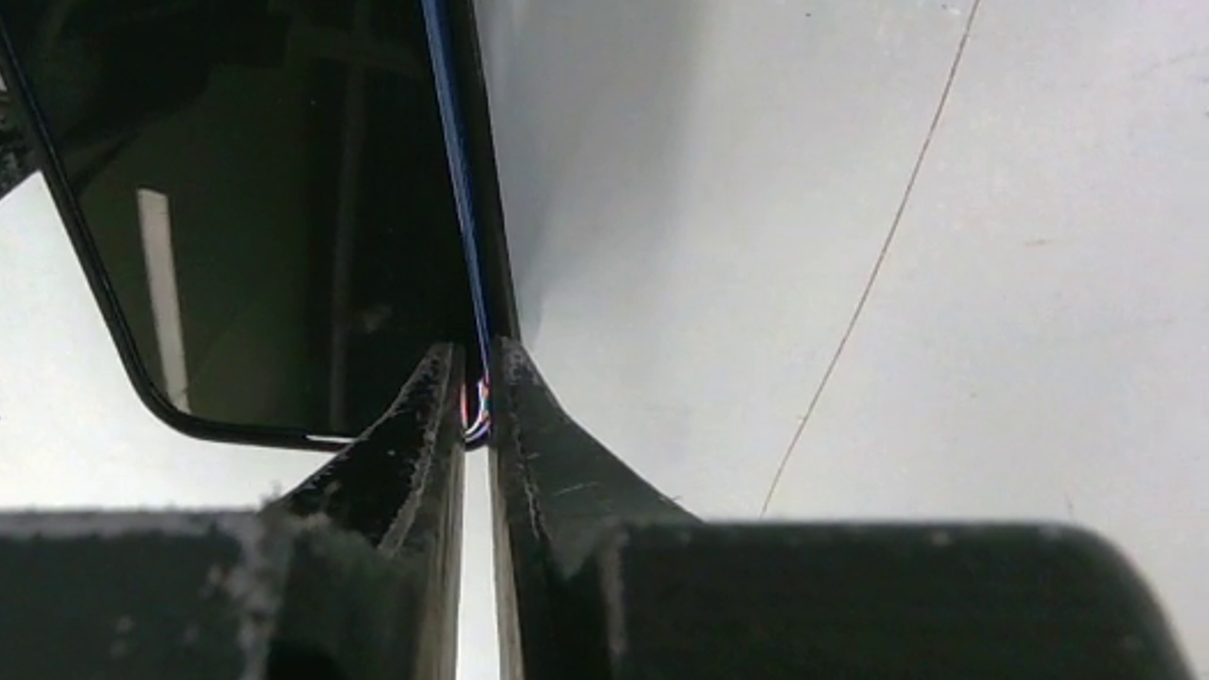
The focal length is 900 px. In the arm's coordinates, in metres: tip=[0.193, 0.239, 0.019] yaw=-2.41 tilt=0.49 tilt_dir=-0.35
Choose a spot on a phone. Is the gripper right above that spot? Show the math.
Phone: pixel (245, 47)
Spot straight below the gripper: (480, 324)
Gap right in the picture ≈ -0.035 m
Gap up in the picture ≈ 0.048 m
Picture right, in the arm's axes = (cos(yaw), sin(yaw)) = (cos(-2.41), sin(-2.41)) = (-0.744, -0.668)
Picture up, in the arm's axes = (-sin(yaw), cos(yaw)) = (0.668, -0.744)
Move = gap right × picture right + gap up × picture up = -0.035 × (-0.744, -0.668) + 0.048 × (0.668, -0.744) = (0.058, -0.012) m
Target = tip + move = (0.193, 0.239) + (0.058, -0.012) = (0.251, 0.227) m
Distance to move = √(0.058² + (-0.012)²) = 0.059 m
Lined up (within 0.02 m)? 0.059 ≥ 0.02, so no
